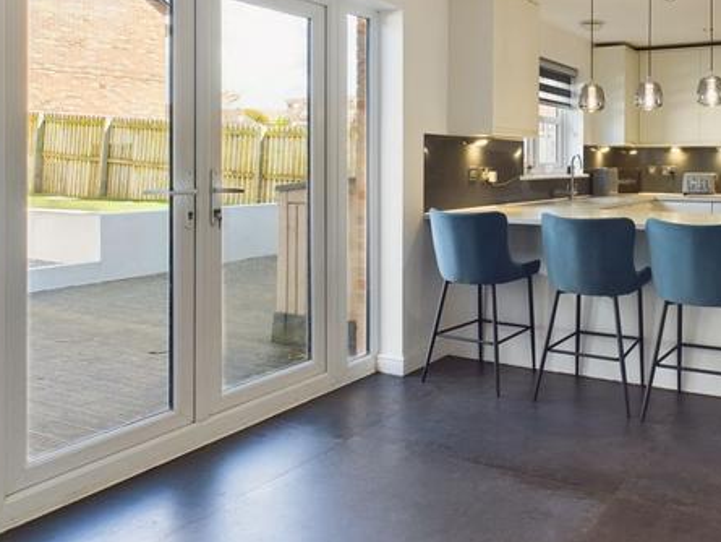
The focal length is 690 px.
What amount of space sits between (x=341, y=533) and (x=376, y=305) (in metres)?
1.94

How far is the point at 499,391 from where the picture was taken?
154 inches

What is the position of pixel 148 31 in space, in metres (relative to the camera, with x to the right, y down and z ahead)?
(-0.84, -1.02, 3.11)

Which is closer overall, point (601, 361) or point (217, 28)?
point (217, 28)

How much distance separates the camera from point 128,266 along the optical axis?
3231 mm

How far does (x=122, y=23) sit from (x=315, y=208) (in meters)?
1.34

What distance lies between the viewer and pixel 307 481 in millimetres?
3050

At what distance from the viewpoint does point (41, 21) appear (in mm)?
2794

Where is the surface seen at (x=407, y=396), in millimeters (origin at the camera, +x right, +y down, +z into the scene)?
(308, 663, 3968)

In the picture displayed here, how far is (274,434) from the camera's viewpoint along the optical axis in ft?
11.8

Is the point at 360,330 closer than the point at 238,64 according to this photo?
No

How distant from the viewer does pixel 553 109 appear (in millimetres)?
6016

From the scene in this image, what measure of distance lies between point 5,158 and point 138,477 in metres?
1.37

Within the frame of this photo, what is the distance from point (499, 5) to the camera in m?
4.22

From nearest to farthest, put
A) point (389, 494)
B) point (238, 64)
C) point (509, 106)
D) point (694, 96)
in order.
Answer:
1. point (389, 494)
2. point (238, 64)
3. point (509, 106)
4. point (694, 96)

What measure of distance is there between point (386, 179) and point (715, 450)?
2.37 meters

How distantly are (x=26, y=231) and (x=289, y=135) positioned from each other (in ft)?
4.39

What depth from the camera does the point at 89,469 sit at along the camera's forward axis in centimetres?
314

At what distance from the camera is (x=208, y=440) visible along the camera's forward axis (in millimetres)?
3559

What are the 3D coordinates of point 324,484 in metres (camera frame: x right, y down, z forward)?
(-0.08, 0.81, 3.00)

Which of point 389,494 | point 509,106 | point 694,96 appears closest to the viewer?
point 389,494

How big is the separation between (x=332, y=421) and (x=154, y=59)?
1875mm
